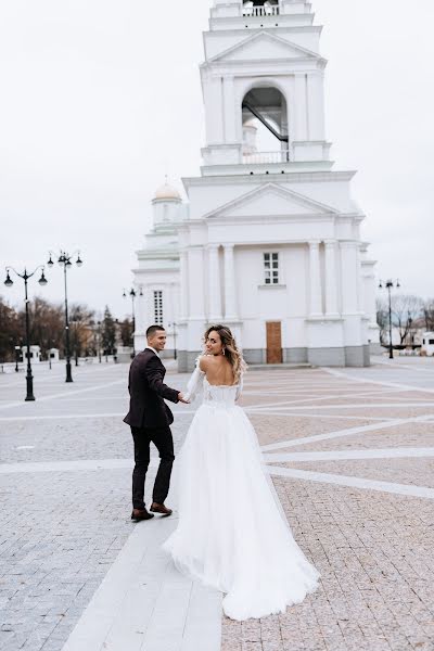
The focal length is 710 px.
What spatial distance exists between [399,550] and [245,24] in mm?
41843

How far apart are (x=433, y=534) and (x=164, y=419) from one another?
2832 mm

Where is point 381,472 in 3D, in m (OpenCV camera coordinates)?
(2.20, 1.97, 9.45)

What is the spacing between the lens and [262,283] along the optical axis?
4175cm

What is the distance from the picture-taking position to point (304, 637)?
173 inches

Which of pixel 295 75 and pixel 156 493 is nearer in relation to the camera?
pixel 156 493

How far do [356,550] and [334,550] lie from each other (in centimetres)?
19

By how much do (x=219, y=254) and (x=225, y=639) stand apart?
37.4 m

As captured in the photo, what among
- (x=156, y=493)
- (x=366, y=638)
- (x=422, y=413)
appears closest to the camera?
(x=366, y=638)

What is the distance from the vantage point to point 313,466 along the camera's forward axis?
1009 cm

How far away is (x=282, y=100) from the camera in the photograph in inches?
1759

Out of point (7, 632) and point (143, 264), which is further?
point (143, 264)

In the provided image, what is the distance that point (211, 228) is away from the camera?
1609 inches

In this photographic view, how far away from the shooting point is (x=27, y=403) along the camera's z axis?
24.2 metres

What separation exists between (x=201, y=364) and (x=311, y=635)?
7.73 ft

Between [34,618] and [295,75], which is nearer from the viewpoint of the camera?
[34,618]

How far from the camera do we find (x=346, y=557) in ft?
19.5

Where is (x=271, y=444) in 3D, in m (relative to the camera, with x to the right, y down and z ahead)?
(0.95, 2.06, 12.21)

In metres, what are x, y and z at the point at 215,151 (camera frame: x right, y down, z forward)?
(-0.10, -10.41, 42.19)

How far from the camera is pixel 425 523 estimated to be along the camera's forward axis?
6840mm

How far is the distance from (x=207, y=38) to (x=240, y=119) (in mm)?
5301

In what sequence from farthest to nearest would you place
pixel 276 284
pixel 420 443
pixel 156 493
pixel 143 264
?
pixel 143 264
pixel 276 284
pixel 420 443
pixel 156 493

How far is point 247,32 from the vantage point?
42.2 m
